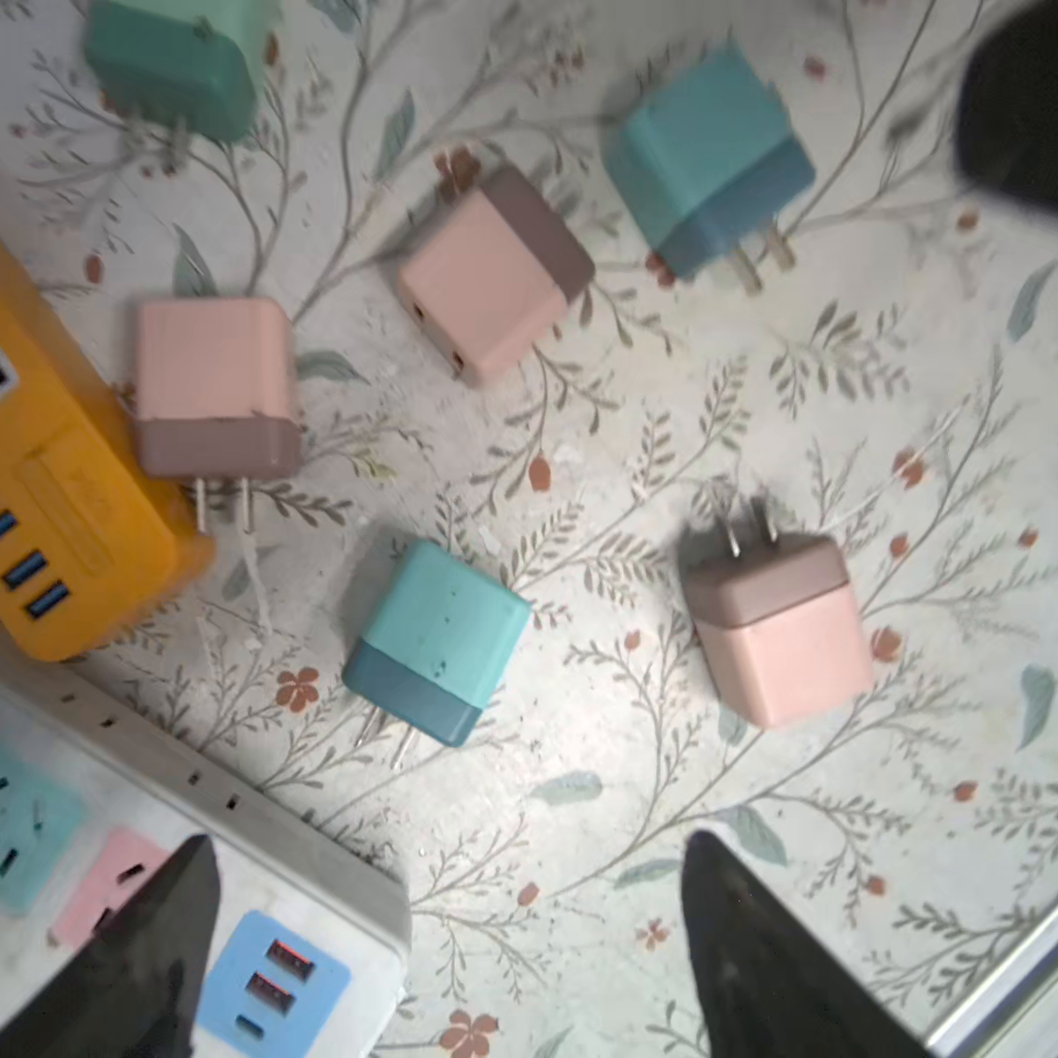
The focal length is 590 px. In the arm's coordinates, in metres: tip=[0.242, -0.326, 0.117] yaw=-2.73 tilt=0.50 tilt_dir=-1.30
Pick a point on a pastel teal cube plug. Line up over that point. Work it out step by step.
Pastel teal cube plug: pixel (426, 666)
Where the gripper would land: (426, 722)
Error right in the picture ≈ 0.000 m
Error up in the picture ≈ 0.014 m
Picture right, in the arm's axes = (cos(yaw), sin(yaw)) = (cos(-2.73), sin(-2.73)) = (-0.916, -0.400)
Picture up, in the arm's axes = (-sin(yaw), cos(yaw)) = (0.400, -0.916)
Move = error right × picture right + error up × picture up = 0.000 × (-0.916, -0.400) + 0.014 × (0.400, -0.916) = (0.006, -0.013) m
Goal = tip + move = (0.242, -0.326) + (0.006, -0.013) = (0.248, -0.339) m
Distance to move = √(0.006² + (-0.013)²) = 0.014 m
Already lined up (within 0.02 m)? 0.014 < 0.02, so yes
